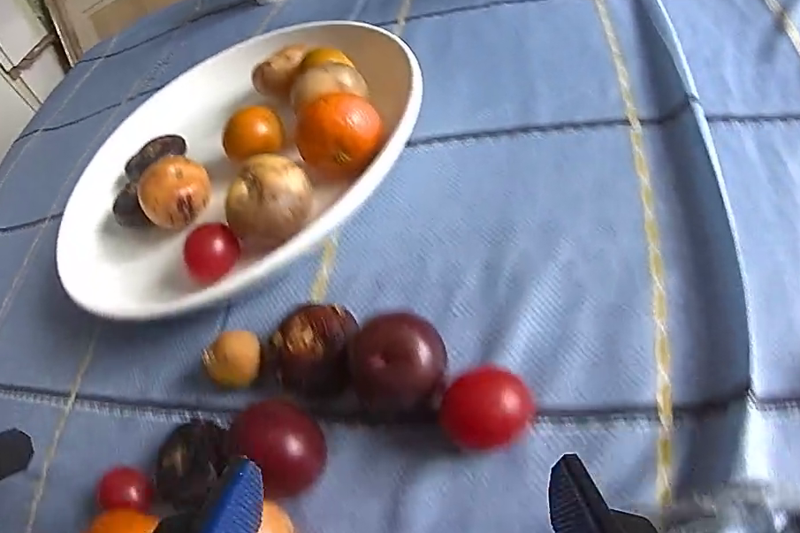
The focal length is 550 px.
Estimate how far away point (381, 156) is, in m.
0.246
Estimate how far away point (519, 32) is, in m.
0.336
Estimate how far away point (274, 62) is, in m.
0.323
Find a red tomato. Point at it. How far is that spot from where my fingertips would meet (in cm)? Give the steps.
Where the fingertips would meet: pixel (413, 476), depth ≈ 12.9 cm
Red tomato: pixel (485, 407), depth ≈ 18.1 cm
Ahead = object depth − fingertip depth = 18.1 − 12.9 = 5.2 cm
Right of the fingertips ≈ 2.5 cm
Down from the fingertips ≈ -0.9 cm
Straight-line distance = √(ahead² + right² + down²) = √(5.2² + 2.5² + (-0.9)²) = 5.8 cm
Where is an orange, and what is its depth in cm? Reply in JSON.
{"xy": [339, 128], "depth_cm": 25.6}
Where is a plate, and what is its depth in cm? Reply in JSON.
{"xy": [118, 271], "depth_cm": 30.3}
